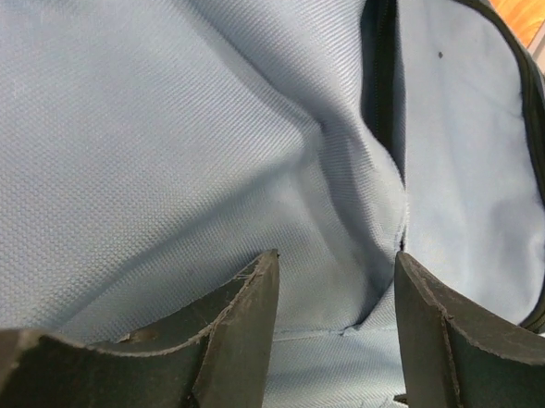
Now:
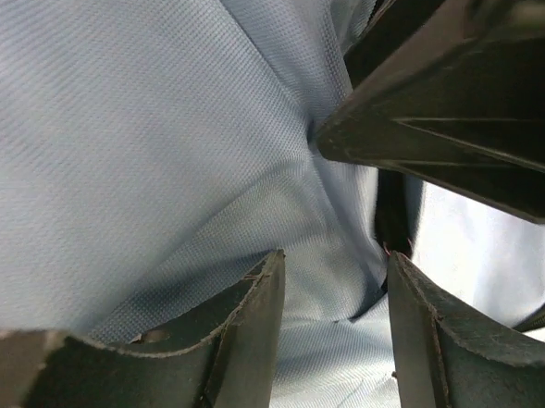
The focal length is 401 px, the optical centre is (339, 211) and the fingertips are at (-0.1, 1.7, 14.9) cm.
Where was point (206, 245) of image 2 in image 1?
[196, 244]
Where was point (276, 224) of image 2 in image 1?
[270, 223]
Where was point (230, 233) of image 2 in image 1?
[222, 232]
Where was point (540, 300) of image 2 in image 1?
[527, 307]
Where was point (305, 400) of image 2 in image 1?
out of view
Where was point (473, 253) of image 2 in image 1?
[460, 260]
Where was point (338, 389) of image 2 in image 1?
out of view
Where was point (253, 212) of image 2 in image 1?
[246, 210]
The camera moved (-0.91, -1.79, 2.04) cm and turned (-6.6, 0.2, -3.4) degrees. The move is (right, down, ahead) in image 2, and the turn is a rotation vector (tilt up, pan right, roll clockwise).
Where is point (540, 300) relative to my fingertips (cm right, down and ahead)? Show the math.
Same point in image 1: (527, 307)
Lens distortion: small
Without the rotation = (527, 307) rotated by (6.6, -0.2, 3.4) degrees = (517, 270)
Disparity in y = 270 - 300 = -30 px
Pixels from centre = 270 - 211 = 59 px
Depth = (focal length * move down - pixels from centre * move ahead) / disparity = (401 * (-1.79) - 59 * 2.04) / (-30) = (-717.79 - 120.36) / (-30) = -838.15 / (-30) = 27.9 cm
Right of the camera = (x - centre x) * depth / focal length = (540 - 339) * 27.9 / 401 = 14.0 cm
Down from the camera = (y - centre y) * depth / focal length = (300 - 211) * 27.9 / 401 = 6.2 cm
Offset = (right, down, depth) - fingertips = (14.0, 6.2, 27.9) - (-0.1, 1.7, 14.9) = (14.1, 4.5, 13.0) cm
If I closed now, would that point be between the fingertips? no
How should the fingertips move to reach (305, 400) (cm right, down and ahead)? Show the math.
Same point in image 1: out of view, so can't triangulate
Estimated depth ≈ 17.7 cm
Right of the camera = (x - centre x) * depth / focal length = (305 - 339) * 17.7 / 401 = -1.5 cm
Down from the camera = (y - centre y) * depth / focal length = (400 - 211) * 17.7 / 401 = 8.3 cm
Offset = (right, down, depth) - fingertips = (-1.5, 8.3, 17.7) - (-0.1, 1.7, 14.9) = (-1.4, 6.6, 2.8) cm
If I closed now, would that point be between the fingertips? no
